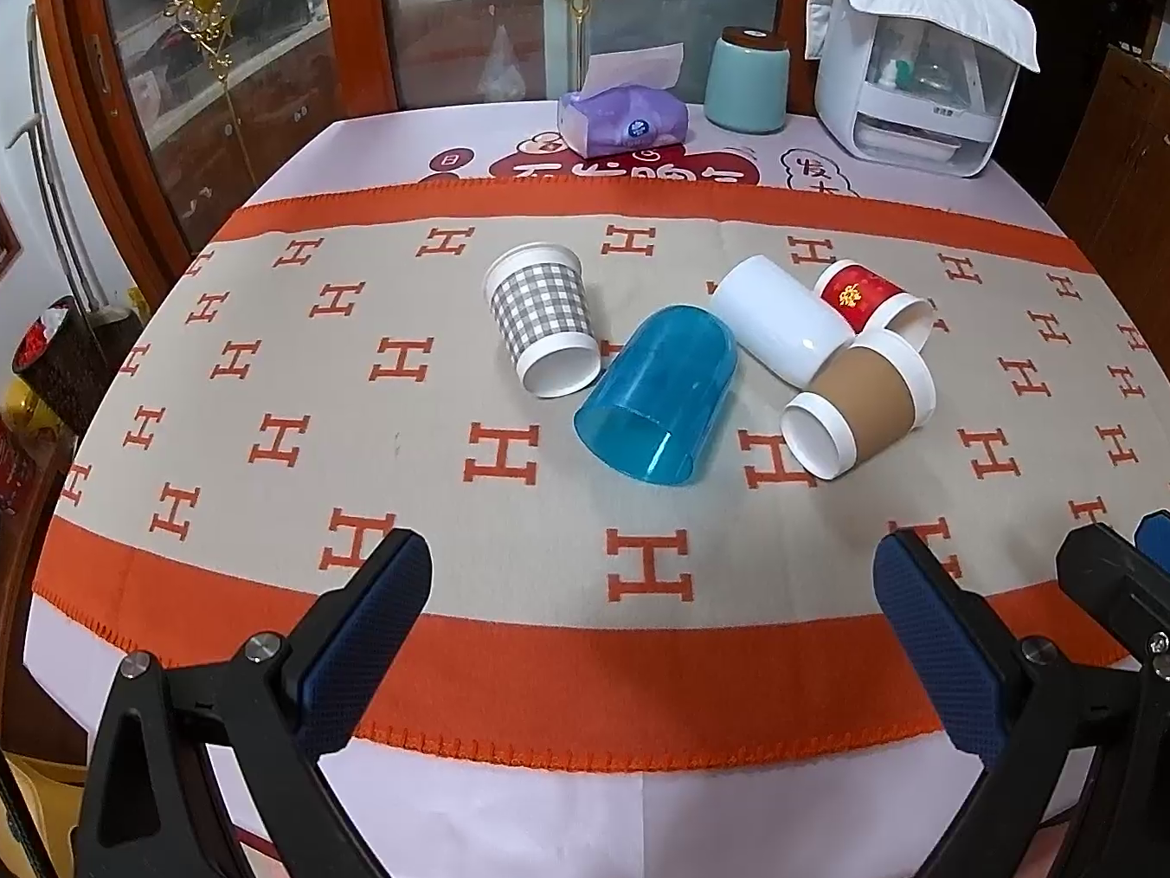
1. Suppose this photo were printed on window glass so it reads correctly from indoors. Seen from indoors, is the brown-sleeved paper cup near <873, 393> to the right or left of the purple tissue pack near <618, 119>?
Right.
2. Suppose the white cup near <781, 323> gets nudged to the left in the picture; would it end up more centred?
Yes.
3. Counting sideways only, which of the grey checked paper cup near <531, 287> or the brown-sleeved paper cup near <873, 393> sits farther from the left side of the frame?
The brown-sleeved paper cup.
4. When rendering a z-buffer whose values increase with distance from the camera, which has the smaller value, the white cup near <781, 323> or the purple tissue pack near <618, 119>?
The white cup.
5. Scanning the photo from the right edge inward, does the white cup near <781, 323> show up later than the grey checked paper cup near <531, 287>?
No.
